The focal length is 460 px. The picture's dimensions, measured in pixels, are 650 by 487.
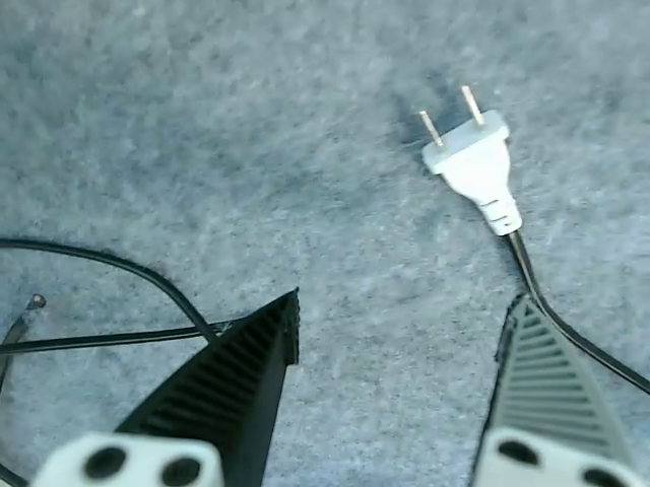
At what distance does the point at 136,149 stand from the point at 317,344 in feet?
0.348

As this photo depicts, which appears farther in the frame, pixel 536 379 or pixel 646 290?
pixel 646 290

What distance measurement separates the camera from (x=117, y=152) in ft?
0.528

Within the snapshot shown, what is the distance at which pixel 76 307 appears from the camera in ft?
0.625

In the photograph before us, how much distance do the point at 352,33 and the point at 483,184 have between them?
0.067m

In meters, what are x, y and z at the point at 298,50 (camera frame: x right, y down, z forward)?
(-0.008, -0.061, 0.147)

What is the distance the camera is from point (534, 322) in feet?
0.368

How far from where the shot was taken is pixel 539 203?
16.8cm

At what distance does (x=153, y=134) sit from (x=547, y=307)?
16.4 cm

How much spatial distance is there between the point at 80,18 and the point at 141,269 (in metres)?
0.089

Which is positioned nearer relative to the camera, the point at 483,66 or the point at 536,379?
the point at 536,379

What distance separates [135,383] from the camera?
0.688 feet

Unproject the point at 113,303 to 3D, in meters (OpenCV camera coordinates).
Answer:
(-0.087, 0.026, 0.190)

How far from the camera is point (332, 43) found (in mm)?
146

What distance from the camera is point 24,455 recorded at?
0.233 metres

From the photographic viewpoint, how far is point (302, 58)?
148 millimetres

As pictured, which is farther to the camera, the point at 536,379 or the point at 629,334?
the point at 629,334

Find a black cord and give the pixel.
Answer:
[526, 269]
